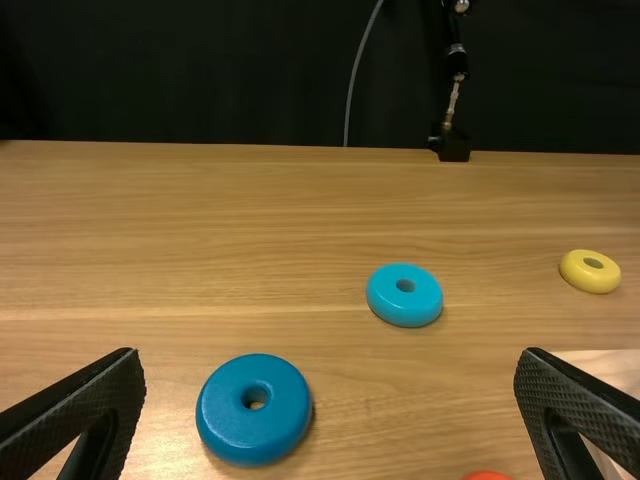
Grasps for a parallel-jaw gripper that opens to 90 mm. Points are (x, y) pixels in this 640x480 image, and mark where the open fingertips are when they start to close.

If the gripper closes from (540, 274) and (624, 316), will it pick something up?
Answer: No

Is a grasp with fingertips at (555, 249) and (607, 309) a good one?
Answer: Yes

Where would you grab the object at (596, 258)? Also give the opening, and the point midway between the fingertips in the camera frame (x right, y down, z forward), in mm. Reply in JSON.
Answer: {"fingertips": [[547, 259], [628, 295]], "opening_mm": 70, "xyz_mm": [248, 36, 365]}

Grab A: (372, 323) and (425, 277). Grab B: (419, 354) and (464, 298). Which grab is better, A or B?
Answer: A

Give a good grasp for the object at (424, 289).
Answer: [[354, 287], [453, 313]]

